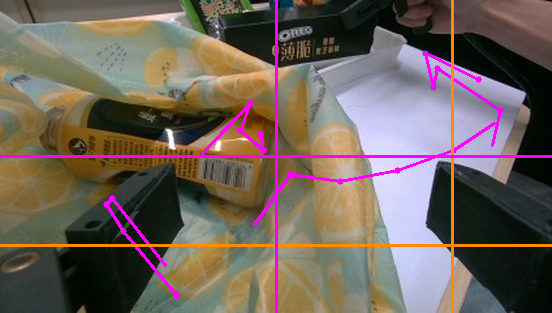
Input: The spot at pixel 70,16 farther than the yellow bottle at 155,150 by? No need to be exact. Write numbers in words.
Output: One hundred ten centimetres.
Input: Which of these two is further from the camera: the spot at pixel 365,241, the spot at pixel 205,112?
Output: The spot at pixel 205,112.
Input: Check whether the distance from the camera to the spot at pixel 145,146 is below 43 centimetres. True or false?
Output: True.
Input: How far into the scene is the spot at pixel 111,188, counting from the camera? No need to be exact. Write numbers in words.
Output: Twenty centimetres.
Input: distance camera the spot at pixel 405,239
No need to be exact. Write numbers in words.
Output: Twenty-one centimetres.
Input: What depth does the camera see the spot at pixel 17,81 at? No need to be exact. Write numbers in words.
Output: Eighteen centimetres.
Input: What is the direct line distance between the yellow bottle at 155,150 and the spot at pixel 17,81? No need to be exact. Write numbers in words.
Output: Ten centimetres.
